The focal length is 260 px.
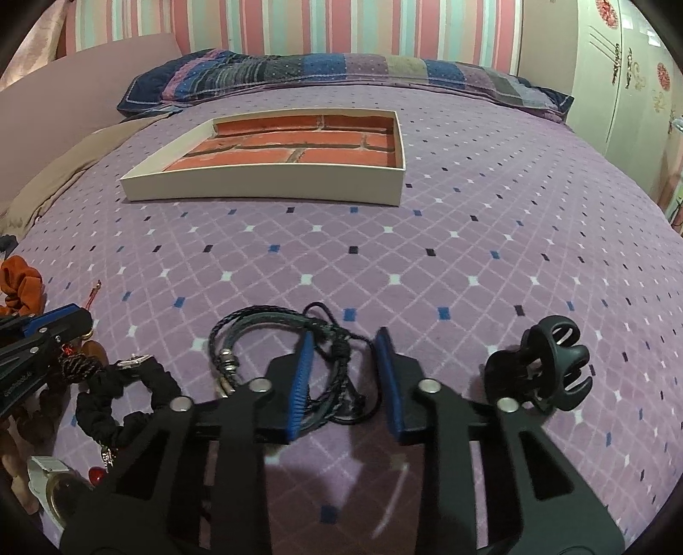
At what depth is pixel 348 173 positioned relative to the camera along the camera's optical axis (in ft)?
0.665

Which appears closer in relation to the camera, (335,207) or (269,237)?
(269,237)

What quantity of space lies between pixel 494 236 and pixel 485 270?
4.7 cm

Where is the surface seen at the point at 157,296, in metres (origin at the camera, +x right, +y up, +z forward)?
(-0.124, -0.016, 0.147)

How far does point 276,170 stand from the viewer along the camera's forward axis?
0.208 m

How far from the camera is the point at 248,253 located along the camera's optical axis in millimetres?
177

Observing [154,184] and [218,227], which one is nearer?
[218,227]

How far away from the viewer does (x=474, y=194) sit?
0.240 metres

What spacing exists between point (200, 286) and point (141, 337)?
53mm

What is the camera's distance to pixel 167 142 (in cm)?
43.1

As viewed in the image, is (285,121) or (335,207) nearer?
(335,207)

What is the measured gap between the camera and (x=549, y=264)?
16.8cm

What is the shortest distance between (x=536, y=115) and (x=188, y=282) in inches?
56.56

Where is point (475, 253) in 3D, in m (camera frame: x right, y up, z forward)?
(0.100, 0.014, 0.177)

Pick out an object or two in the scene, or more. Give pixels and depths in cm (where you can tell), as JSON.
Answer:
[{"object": "bed", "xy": [469, 238], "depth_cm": 18.9}, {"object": "braided leather bracelet", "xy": [273, 341]}]

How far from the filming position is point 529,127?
22.41 inches

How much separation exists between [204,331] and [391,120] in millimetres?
392

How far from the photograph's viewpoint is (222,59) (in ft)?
3.266
